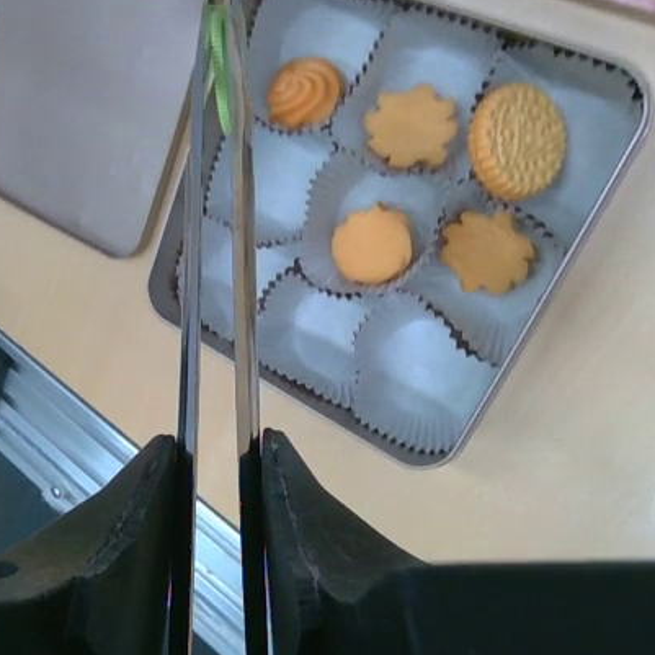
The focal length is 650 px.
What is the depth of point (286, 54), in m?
0.339
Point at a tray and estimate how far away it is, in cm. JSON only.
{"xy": [405, 358], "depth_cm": 33.4}
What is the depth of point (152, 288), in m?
0.356
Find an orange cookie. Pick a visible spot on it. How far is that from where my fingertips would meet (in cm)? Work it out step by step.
Where the fingertips would meet: at (219, 446), depth ≈ 14.9 cm
Orange cookie: at (518, 129), depth ≈ 27.4 cm
Forward = object depth − fingertip depth = 27.4 − 14.9 = 12.5 cm
Right of the fingertips ≈ 12.3 cm
Down from the fingertips ≈ -11.9 cm
Straight-line distance = √(forward² + right² + down²) = √(12.5² + 12.3² + (-11.9)²) = 21.2 cm
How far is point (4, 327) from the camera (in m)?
0.501
